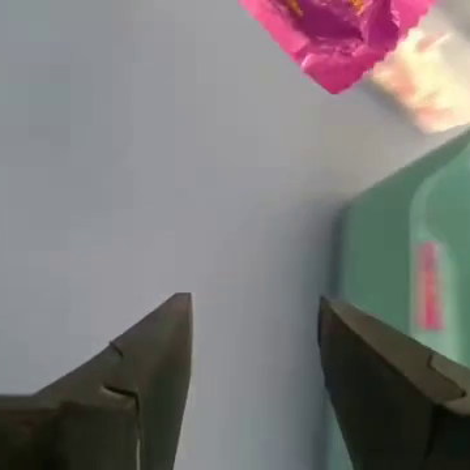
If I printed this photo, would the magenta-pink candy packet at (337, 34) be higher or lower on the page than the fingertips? In the photo, the magenta-pink candy packet at (337, 34) appears higher than the fingertips.
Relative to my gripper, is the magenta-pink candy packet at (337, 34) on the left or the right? To grasp the magenta-pink candy packet at (337, 34), the jaws have to slide right.
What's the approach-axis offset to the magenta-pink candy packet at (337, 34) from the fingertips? Counting only the direction the gripper points, the magenta-pink candy packet at (337, 34) is ahead of the jaw tips by 2.8 centimeters.
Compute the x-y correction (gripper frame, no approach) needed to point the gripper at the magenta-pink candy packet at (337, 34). The alignment correction needed for the magenta-pink candy packet at (337, 34) in the end effector's frame is 2.0 centimeters to the right and 6.7 centimeters up.
